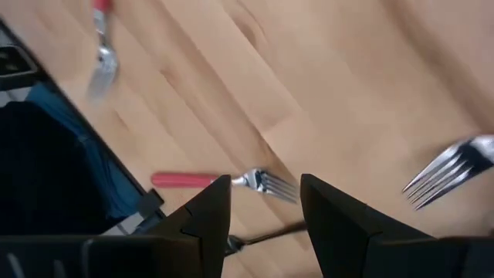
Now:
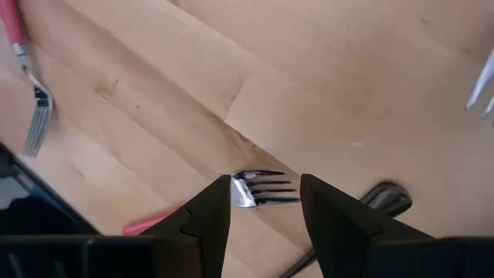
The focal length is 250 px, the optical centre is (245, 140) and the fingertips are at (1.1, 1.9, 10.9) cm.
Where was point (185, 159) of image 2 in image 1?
[222, 147]
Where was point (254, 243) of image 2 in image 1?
[254, 213]
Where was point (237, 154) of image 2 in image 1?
[262, 158]
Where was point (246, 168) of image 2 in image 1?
[265, 169]
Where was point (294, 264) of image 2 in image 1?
[278, 231]
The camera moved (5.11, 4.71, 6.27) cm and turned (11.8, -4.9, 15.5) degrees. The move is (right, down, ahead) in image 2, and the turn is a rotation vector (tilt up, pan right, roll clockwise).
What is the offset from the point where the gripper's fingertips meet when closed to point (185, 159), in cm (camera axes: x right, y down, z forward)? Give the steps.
In image 1: (222, 147)
Lens distortion: small
With the camera's turn undone = (222, 147) rotated by (-11.8, 4.9, -15.5) degrees = (253, 202)
Parallax in x = 253 - 185 = 68 px
Pixels from centre = 253 - 245 = 8 px
Depth = (focal length * move right - pixels from centre * move ahead) / parallax = (250 * 5.11 - 8 * 6.27) / 68 = (1277.5 - 50.16) / 68 = 1227.34 / 68 = 18.0 cm
Right of the camera = (x - centre x) * depth / focal length = (185 - 245) * 18.0 / 250 = -4.3 cm
Down from the camera = (y - centre y) * depth / focal length = (159 - 140) * 18.0 / 250 = 1.4 cm
From the fingertips = (right, down, depth) - fingertips = (-4.3, 1.4, 18.0) - (1.1, 1.9, 10.9) = (-5.4, -0.5, 7.1) cm
Between the fingers? no
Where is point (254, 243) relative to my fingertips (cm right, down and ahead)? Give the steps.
In image 1: (254, 213)
Lens distortion: small
With the camera's turn undone = (254, 213) rotated by (-11.8, 4.9, -15.5) degrees = (306, 265)
Parallax in x = 306 - 254 = 52 px
Pixels from centre = 306 - 245 = 61 px
Depth = (focal length * move right - pixels from centre * move ahead) / parallax = (250 * 5.11 - 61 * 6.27) / 52 = (1277.5 - 382.47) / 52 = 895.03 / 52 = 17.2 cm
Right of the camera = (x - centre x) * depth / focal length = (254 - 245) * 17.2 / 250 = 0.6 cm
Down from the camera = (y - centre y) * depth / focal length = (243 - 140) * 17.2 / 250 = 7.1 cm
From the fingertips = (right, down, depth) - fingertips = (0.6, 7.1, 17.2) - (1.1, 1.9, 10.9) = (-0.5, 5.2, 6.3) cm
Between the fingers? no
